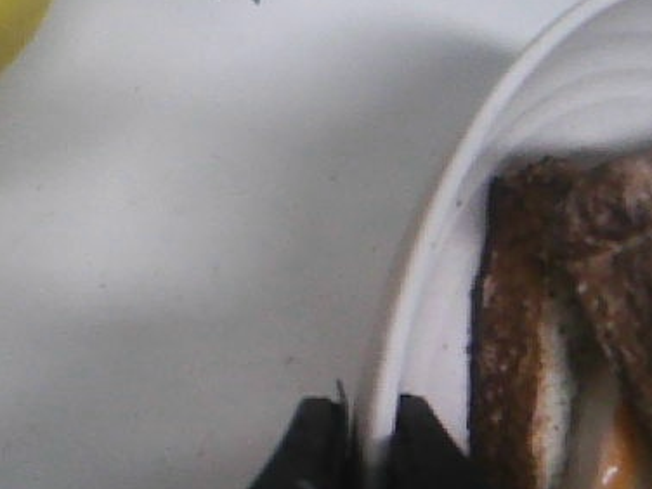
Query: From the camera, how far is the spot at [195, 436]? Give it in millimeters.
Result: Roughly 189mm from the viewpoint.
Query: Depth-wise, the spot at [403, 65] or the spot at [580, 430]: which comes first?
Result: The spot at [580, 430] is closest.
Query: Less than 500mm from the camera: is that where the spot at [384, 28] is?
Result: yes
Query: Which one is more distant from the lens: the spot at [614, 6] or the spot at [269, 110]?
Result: The spot at [269, 110] is further away.
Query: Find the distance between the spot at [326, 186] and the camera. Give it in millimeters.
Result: 228mm or so.
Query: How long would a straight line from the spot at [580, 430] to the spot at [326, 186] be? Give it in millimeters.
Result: That's roughly 100mm.
